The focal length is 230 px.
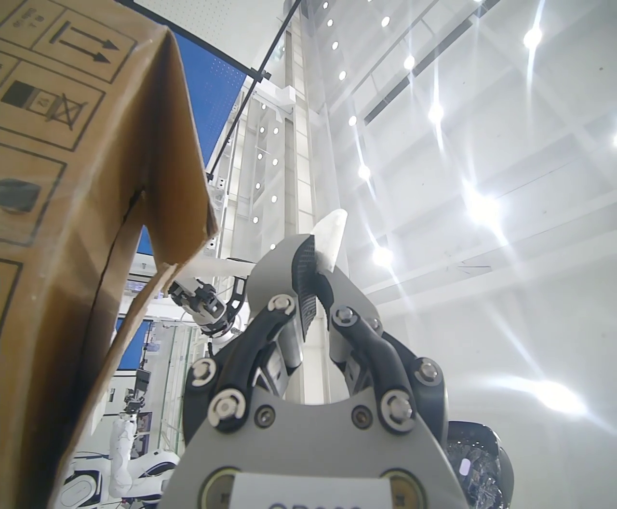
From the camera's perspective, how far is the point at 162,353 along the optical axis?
6.009 m

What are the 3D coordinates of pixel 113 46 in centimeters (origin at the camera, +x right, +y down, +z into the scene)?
(-9.3, -9.5, 9.5)

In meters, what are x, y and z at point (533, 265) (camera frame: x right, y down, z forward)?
(3.224, 0.163, 3.232)

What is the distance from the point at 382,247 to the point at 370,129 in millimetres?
3000

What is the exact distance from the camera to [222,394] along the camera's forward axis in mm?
60

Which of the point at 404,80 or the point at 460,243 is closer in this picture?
the point at 460,243

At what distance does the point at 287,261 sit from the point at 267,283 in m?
0.015

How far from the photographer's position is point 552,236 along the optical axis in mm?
3122

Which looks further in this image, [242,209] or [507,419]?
[242,209]

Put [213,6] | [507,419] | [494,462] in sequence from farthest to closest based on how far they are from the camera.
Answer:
[507,419], [213,6], [494,462]

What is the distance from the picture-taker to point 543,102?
10.497ft

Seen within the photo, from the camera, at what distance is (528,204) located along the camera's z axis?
338.1cm

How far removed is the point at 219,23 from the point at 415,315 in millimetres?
4747

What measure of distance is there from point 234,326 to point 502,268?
4.367 metres

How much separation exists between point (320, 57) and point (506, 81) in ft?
19.166

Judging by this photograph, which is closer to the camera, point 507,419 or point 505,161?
point 507,419

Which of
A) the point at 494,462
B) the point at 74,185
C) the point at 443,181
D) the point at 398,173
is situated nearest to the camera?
the point at 74,185

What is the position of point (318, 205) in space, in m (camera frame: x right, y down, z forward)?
(0.095, -1.363, 6.357)

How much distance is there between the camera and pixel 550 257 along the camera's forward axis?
3.098 metres

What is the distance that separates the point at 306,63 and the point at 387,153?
496.5 centimetres

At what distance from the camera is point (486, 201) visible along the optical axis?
379.8cm

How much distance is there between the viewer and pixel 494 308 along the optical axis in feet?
11.386

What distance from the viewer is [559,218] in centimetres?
308.1
